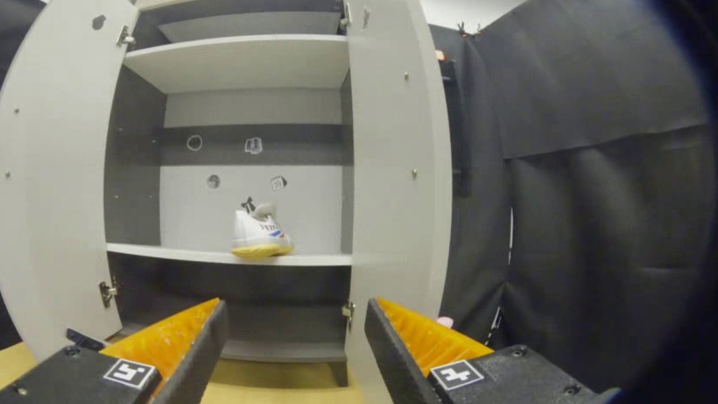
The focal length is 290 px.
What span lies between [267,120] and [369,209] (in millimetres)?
478

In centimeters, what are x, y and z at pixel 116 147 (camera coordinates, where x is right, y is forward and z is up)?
(-47.2, 39.1, 12.3)

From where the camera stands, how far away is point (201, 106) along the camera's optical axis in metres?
0.64

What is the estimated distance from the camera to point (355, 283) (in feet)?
1.33

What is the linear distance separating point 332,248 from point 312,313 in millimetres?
200

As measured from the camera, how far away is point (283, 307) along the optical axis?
58.8 centimetres

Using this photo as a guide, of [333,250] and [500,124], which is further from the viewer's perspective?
[500,124]

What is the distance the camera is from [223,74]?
54.9 centimetres

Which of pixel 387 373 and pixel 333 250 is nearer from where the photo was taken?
pixel 387 373

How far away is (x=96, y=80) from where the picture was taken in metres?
0.28

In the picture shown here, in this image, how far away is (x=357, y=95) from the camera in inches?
16.20

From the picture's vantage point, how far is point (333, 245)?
71.3 centimetres

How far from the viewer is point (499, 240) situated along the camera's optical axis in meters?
1.08

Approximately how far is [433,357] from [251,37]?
58.8 centimetres

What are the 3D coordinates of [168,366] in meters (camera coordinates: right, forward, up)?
(-0.064, 0.068, -0.071)

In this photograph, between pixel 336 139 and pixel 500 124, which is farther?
pixel 500 124

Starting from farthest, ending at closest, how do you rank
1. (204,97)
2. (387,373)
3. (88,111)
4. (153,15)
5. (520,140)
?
1. (520,140)
2. (204,97)
3. (153,15)
4. (88,111)
5. (387,373)

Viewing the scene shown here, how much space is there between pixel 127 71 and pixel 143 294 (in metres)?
0.58

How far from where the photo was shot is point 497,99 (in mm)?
1044

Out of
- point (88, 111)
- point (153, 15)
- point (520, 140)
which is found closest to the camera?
point (88, 111)

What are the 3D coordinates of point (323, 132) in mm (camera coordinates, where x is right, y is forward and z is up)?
(-87, 704, 205)

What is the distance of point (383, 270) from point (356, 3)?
45.8 centimetres

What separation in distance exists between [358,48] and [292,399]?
2.339 feet
